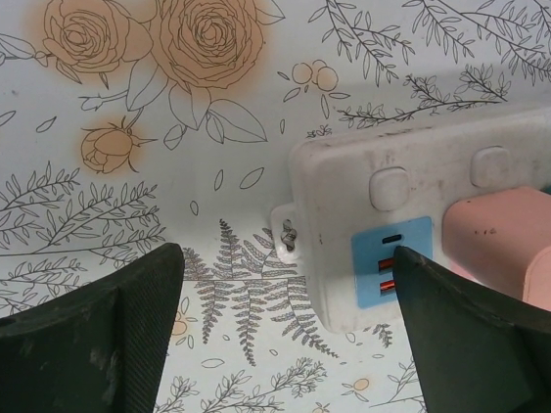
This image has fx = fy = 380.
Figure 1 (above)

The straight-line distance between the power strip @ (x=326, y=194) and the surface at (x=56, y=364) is 9.4 cm.
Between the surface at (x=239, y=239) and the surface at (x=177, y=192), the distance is 3.3 cm.
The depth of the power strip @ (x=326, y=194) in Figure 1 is 13.6 cm.
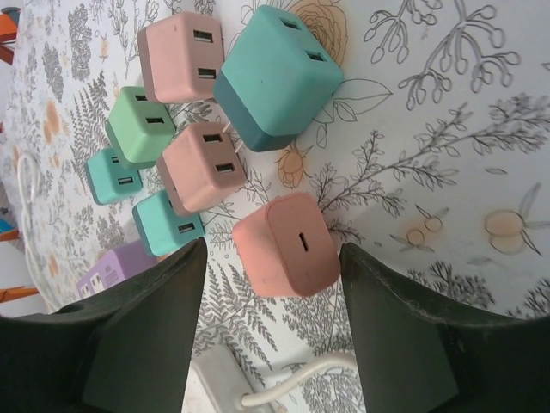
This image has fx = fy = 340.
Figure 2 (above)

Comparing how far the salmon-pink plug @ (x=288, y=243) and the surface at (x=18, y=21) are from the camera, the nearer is the salmon-pink plug @ (x=288, y=243).
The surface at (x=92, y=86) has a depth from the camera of 30.9 cm.
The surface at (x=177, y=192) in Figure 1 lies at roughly 15.5 cm from the camera.
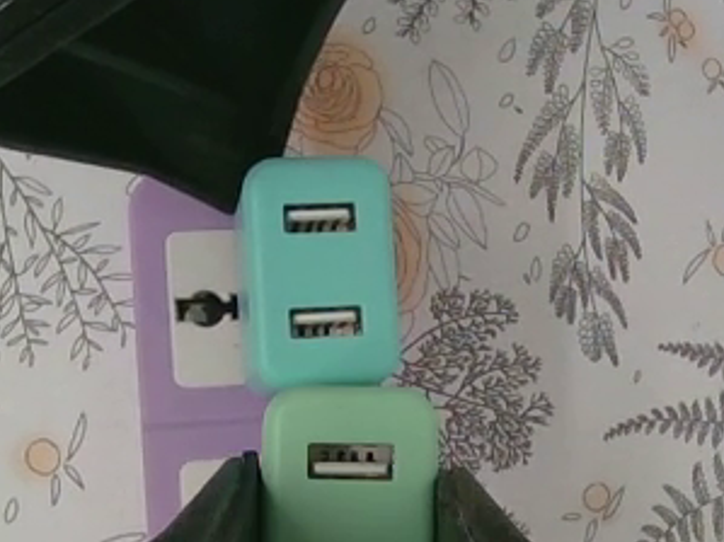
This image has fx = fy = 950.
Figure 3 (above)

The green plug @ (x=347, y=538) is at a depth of 13.2 cm.
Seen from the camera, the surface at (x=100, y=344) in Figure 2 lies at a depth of 6.2 cm.
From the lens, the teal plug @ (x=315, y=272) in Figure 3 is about 16.4 cm away.
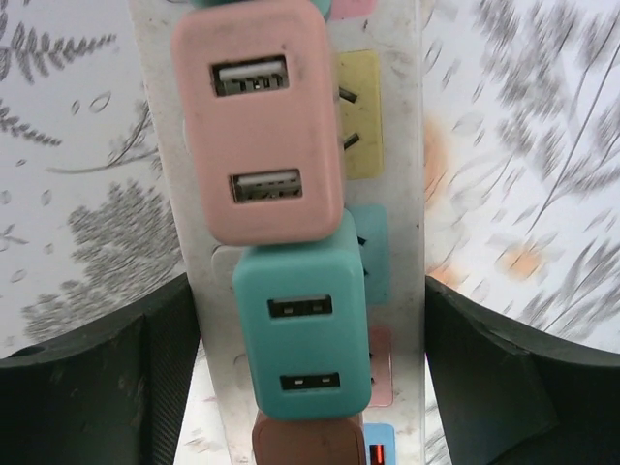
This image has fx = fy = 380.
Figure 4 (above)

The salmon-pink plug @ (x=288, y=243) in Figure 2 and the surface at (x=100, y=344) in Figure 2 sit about 8.1 cm from each other.
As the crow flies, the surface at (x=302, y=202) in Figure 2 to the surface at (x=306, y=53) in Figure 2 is 5.7 cm.
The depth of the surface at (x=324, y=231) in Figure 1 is 14.0 cm.
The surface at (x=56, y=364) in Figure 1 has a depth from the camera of 7.0 cm.
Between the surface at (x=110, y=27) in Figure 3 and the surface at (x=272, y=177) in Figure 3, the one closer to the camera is the surface at (x=110, y=27) in Figure 3.
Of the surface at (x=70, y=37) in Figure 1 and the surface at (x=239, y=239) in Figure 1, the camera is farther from the surface at (x=239, y=239) in Figure 1.
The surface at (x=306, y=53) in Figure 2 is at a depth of 12.4 cm.
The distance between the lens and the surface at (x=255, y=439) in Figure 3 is 20.3 cm.
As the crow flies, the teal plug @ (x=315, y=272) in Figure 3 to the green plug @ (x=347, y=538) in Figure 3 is 4.9 cm.
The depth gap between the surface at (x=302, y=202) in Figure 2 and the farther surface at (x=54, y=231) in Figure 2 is 38.7 cm.
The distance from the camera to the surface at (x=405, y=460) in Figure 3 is 13.5 cm.
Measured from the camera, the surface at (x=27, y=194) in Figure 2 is 59.5 cm away.
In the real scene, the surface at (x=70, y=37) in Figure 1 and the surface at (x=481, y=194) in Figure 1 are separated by 16.1 cm, point to point.
